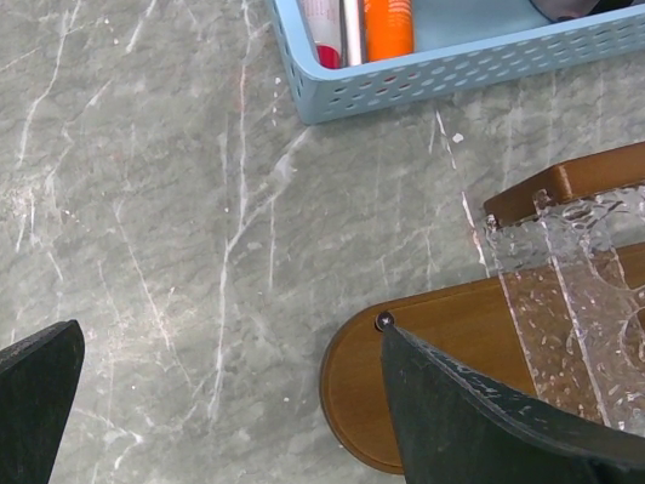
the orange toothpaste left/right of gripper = right
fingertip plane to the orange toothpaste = 262 millimeters
